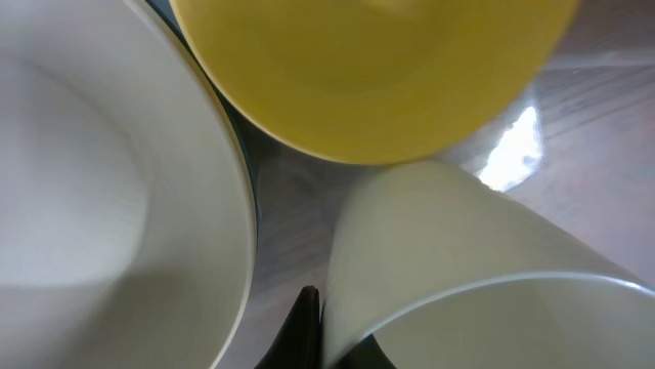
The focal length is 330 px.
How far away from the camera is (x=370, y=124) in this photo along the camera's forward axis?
0.119 metres

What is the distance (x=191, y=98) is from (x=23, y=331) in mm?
142

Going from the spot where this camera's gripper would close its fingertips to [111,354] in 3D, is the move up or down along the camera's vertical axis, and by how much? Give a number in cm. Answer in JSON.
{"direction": "down", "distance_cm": 4.2}

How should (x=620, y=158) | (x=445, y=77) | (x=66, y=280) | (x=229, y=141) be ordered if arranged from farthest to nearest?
(x=620, y=158), (x=66, y=280), (x=445, y=77), (x=229, y=141)

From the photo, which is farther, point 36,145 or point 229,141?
point 36,145

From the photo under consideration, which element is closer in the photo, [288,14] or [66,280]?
[288,14]

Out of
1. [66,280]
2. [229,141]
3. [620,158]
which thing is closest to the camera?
[229,141]

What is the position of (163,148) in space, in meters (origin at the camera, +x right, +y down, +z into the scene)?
(-0.063, -0.014, 0.127)

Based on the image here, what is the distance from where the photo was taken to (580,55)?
18.1 cm

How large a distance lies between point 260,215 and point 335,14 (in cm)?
10.9

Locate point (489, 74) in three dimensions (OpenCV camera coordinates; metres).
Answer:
(0.055, -0.038, 0.113)

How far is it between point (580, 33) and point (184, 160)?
20.8cm

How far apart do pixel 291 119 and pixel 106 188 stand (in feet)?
0.294

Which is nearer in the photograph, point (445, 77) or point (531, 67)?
point (531, 67)

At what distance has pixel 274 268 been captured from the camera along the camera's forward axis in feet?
0.661

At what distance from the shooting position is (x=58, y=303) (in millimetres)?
150

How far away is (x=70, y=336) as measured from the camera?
15.2 cm

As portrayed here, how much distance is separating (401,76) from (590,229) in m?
0.201

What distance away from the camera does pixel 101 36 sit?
0.320ft

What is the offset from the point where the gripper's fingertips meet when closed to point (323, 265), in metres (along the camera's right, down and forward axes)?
(-0.002, 0.016, 0.112)

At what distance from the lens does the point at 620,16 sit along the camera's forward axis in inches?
6.92

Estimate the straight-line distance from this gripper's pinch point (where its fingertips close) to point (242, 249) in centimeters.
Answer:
3.7

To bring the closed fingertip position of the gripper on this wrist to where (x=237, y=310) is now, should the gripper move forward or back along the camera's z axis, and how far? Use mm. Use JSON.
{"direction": "forward", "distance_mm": 22}

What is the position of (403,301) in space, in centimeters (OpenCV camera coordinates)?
(1.5, 2.3, 6.5)

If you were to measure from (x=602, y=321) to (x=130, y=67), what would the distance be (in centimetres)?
15.9

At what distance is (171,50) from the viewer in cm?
8.8

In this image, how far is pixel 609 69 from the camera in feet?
0.613
